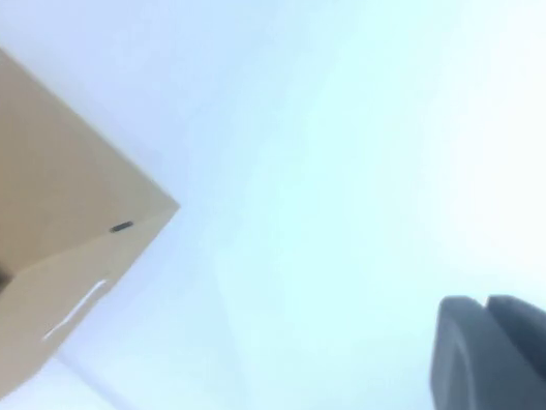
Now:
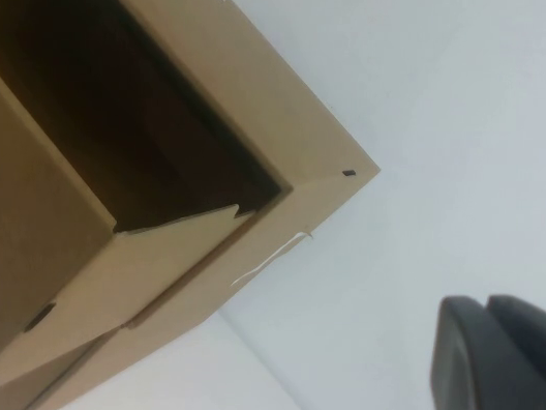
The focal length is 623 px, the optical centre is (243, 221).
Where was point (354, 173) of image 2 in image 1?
[130, 224]
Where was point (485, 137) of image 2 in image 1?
[266, 165]
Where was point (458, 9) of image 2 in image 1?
[222, 51]
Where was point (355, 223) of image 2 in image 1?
[168, 255]
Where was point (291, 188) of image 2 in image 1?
[11, 276]
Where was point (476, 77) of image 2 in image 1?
[248, 111]
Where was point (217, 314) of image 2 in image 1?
[56, 357]
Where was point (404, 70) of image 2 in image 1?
[185, 110]
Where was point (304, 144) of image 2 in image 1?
[58, 211]
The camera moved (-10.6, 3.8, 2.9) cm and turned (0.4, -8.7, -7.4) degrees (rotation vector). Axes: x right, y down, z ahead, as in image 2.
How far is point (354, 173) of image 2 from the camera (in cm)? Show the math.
In image 1: (130, 224)
Lens distortion: small
With the camera's turn undone = (130, 224) rotated by (-0.4, 8.7, 7.4) degrees = (226, 220)
Disparity in x = 226 - 354 = -128 px
Pixels from centre = 226 - 243 = -17 px
Depth = (focal length · move right - pixels from centre · move ahead) / disparity = (623 · (-10.6) - (-17) · 2.9) / (-128) = (-6603.8 - (-49.3)) / (-128) = -6554.5 / (-128) = 51.2 cm
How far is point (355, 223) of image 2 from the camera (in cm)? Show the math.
In image 1: (168, 255)
Lens distortion: small
With the camera's turn undone = (168, 255) rotated by (-0.4, 8.7, 7.4) degrees = (259, 255)
Disparity in x = 259 - 355 = -96 px
Pixels from centre = 259 - 243 = 16 px
Depth = (focal length · move right - pixels from centre · move ahead) / disparity = (623 · (-10.6) - 16 · 2.9) / (-96) = (-6603.8 - 46.4) / (-96) = -6650.2 / (-96) = 69.3 cm
